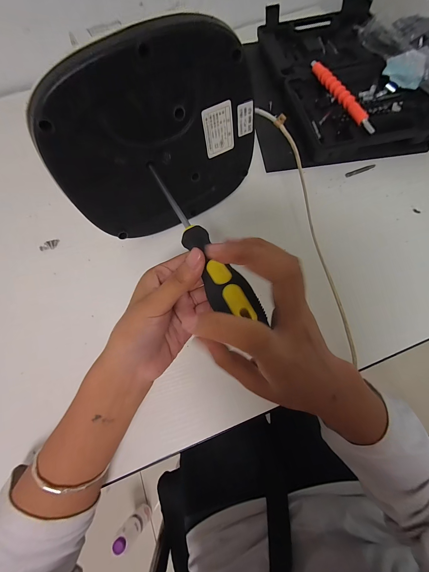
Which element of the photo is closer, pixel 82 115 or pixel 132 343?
pixel 132 343

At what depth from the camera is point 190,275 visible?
0.571 feet

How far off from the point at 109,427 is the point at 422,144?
21.42 inches

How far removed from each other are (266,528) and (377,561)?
0.132 m

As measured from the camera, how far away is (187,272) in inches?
6.83

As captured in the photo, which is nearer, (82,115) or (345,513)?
(82,115)

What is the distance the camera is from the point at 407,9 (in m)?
0.383

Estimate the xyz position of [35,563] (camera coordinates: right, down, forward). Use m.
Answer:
(-0.133, 0.206, 0.182)

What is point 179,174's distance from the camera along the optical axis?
0.927ft

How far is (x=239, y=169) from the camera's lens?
321 mm

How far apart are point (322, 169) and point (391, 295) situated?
214mm

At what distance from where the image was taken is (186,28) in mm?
194

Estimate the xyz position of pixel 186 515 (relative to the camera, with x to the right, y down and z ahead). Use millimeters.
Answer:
(-46, 386, 411)

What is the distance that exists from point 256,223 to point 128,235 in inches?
6.85

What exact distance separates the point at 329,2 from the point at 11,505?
3.159ft

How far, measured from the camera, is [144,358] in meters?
0.190

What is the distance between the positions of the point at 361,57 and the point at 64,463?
708 millimetres

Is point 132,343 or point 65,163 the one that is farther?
point 65,163

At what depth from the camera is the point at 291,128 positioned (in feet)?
1.268

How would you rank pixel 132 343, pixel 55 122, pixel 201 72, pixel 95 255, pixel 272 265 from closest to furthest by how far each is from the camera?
pixel 272 265 → pixel 132 343 → pixel 55 122 → pixel 201 72 → pixel 95 255

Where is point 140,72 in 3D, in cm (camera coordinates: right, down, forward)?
(-6.1, -17.6, 20.3)

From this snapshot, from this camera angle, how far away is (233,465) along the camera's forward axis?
41.2 centimetres

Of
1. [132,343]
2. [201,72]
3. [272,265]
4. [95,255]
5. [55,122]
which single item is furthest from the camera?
[95,255]
